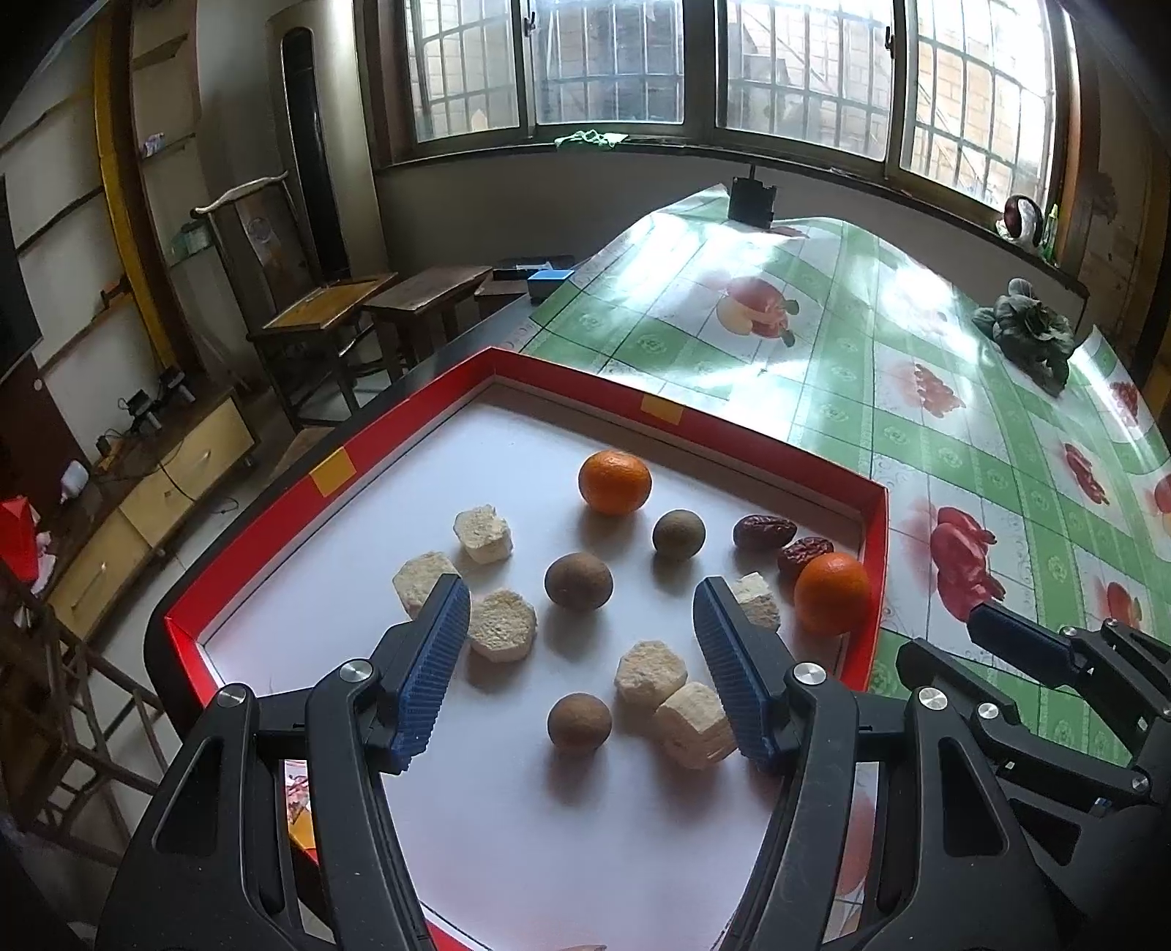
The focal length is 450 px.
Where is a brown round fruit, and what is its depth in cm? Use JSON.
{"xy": [579, 582], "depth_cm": 16.8}
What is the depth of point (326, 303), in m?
1.260
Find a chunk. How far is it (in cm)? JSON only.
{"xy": [652, 671], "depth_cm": 14.7}
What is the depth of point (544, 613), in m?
0.181
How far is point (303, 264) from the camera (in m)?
1.345
